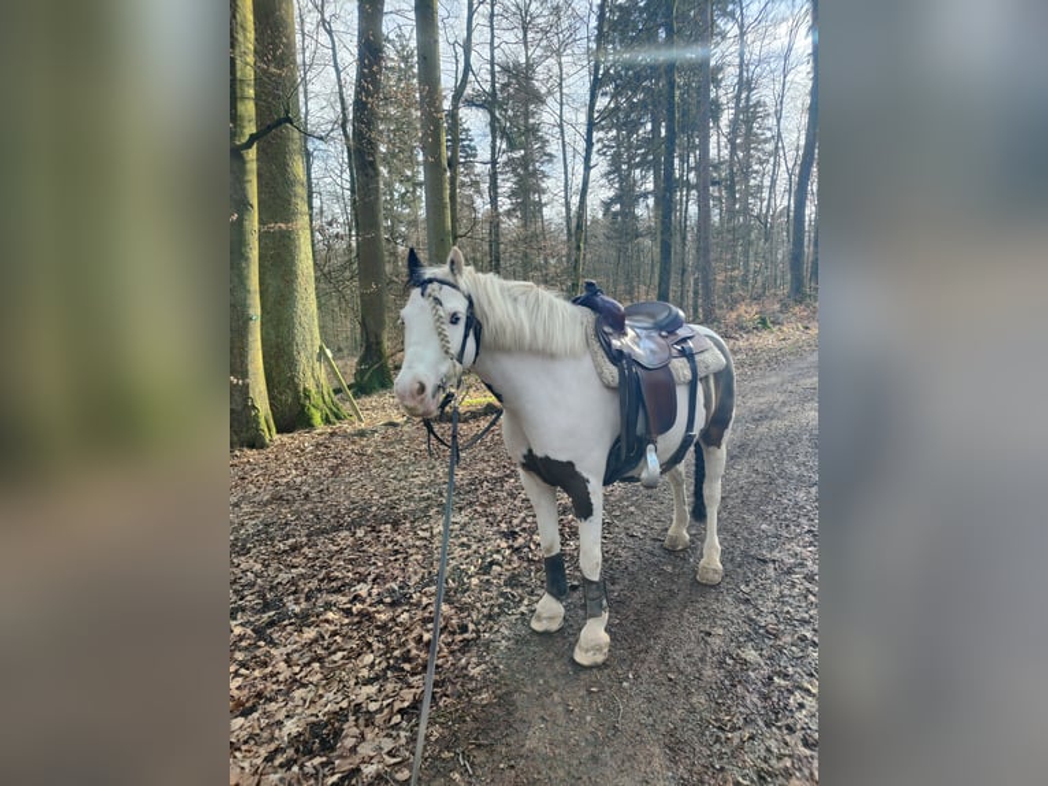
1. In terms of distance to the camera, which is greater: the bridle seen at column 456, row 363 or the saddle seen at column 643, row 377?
I'd go with the saddle.
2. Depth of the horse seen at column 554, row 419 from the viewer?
Looks like 203.9 centimeters.
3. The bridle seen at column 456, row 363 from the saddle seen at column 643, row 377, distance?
Just about 81.2 centimeters.
